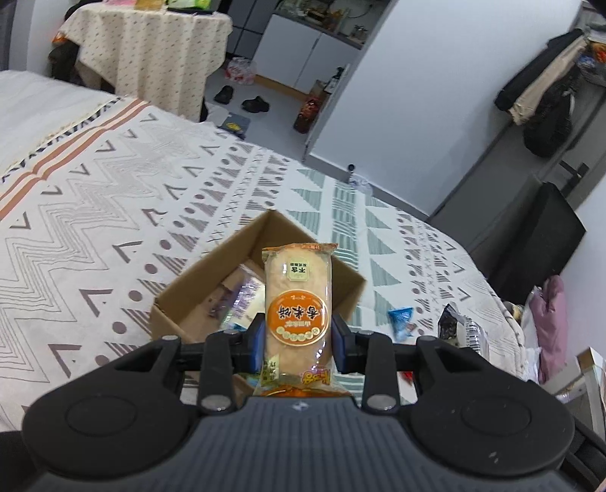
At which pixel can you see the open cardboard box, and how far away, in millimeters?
(197,280), 271 millimeters

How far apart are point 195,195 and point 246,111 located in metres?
1.638

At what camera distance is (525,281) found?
2.232 feet

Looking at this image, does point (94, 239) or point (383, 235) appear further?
point (383, 235)

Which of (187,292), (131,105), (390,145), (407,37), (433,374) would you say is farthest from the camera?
(390,145)

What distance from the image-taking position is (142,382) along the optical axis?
60 mm

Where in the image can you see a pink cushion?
(549,322)

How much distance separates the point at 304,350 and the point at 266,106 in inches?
83.24

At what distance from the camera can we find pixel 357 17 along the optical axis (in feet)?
6.902

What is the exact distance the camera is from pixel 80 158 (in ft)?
1.304

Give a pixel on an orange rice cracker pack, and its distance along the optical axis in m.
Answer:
(297, 303), 0.134 m

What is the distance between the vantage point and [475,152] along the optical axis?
1.395 m

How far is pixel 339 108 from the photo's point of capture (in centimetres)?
138.4

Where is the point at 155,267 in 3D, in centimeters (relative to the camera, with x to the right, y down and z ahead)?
(-18.8, 1.9, 33.4)

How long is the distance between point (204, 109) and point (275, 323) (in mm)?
1699

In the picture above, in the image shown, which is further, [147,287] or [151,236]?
[151,236]

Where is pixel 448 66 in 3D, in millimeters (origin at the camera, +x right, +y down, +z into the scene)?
(786, -979, 1086)

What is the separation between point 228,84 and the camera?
2.054 metres

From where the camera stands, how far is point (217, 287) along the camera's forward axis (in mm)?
350

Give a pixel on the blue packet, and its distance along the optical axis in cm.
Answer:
(402,318), 43.7 cm

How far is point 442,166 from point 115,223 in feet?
5.593
